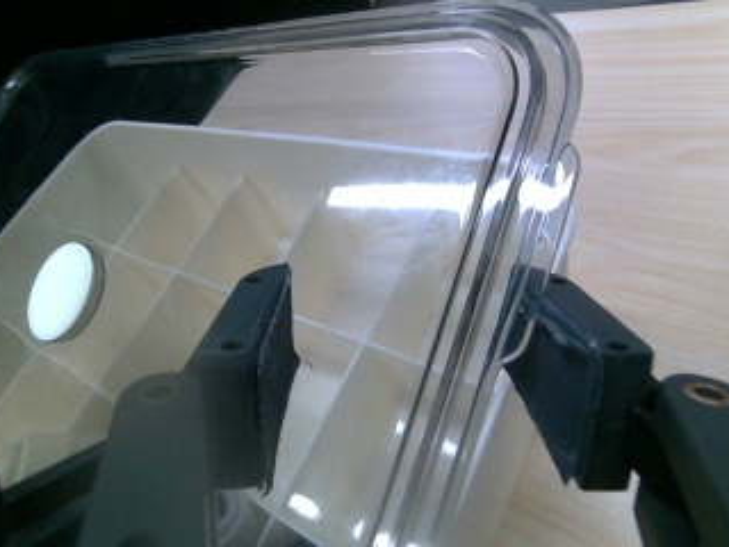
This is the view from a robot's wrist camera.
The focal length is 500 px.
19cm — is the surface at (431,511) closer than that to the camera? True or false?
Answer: True
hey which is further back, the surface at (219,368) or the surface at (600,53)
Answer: The surface at (600,53)
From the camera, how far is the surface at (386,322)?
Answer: 18.2cm
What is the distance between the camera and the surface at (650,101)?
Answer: 24.8cm
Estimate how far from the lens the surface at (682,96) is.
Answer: 24.2cm
